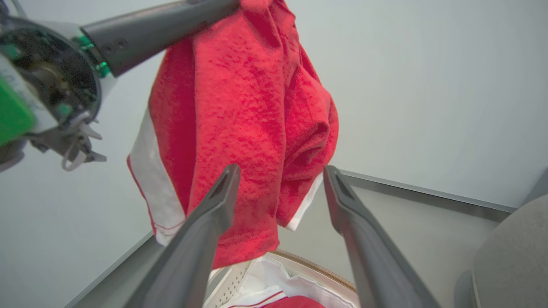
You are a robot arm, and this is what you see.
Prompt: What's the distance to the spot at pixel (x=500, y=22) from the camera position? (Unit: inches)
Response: 15.2 in.

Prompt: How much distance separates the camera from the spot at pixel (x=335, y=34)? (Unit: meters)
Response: 0.535 m.

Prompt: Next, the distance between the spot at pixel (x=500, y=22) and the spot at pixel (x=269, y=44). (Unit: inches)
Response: 21.7 in.

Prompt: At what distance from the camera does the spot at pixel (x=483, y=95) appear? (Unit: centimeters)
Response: 45.9 cm.

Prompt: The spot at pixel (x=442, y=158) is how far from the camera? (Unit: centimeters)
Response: 57.1 cm.

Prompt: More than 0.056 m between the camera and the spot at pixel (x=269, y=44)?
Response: Yes.

